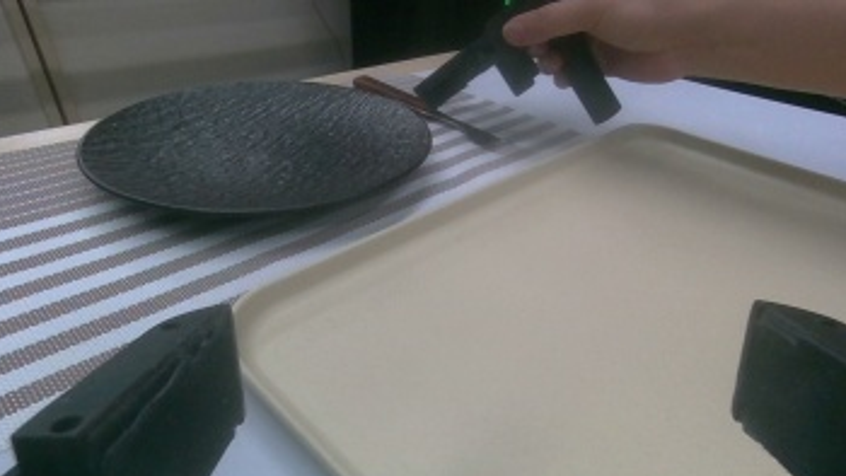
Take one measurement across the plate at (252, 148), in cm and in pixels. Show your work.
Actual span ≈ 20.3 cm
Edge pixels: (78, 148), (429, 148)
Span in pixels = 429 - 78 = 351 px
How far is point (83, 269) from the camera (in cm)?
24.7
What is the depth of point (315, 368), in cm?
20.4
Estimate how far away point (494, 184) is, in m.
0.32
